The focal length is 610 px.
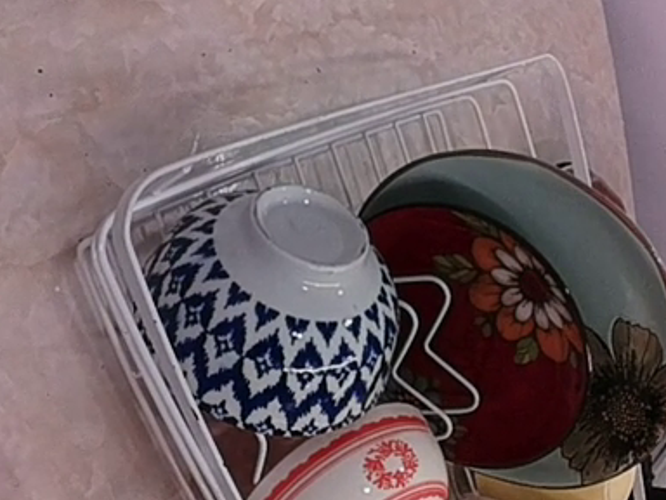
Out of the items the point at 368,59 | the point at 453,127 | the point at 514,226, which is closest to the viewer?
the point at 514,226

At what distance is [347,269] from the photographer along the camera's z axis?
8.75 inches

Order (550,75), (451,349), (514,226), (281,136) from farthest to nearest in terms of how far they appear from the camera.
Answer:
(550,75), (281,136), (451,349), (514,226)

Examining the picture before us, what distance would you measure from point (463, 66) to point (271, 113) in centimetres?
20.7

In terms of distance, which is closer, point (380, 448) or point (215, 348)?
point (215, 348)

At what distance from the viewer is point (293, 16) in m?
0.366

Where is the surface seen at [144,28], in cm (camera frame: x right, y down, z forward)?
(-10.1, -11.5, 29.9)

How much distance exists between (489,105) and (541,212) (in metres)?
0.277

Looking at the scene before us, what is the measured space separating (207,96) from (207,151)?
1.27 inches

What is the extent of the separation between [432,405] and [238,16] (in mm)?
244

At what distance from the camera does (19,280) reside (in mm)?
252

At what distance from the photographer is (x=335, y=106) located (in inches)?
15.20

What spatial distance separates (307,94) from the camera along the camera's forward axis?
14.62 inches

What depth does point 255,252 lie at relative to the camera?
21.6 centimetres

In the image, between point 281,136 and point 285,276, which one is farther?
point 281,136

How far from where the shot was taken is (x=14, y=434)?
0.799ft

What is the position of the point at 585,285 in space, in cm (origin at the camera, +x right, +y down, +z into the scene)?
(11.0, 1.5, 25.3)

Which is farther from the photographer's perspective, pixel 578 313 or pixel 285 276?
pixel 578 313

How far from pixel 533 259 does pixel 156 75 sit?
8.22 inches

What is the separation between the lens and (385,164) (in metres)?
0.414

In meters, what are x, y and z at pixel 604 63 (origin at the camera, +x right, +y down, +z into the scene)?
(0.339, -0.241, 0.702)

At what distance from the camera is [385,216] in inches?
12.32

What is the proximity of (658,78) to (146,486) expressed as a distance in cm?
80.2
